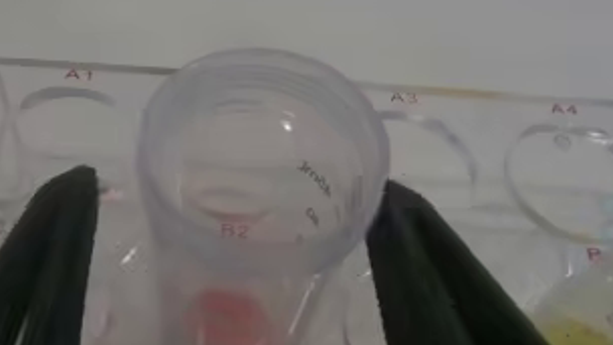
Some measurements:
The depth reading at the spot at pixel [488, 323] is 10.0 cm.
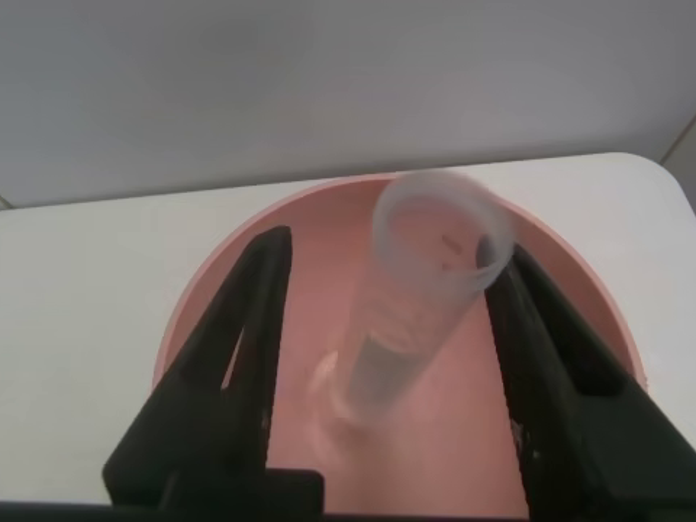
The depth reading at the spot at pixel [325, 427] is 20.1 cm.
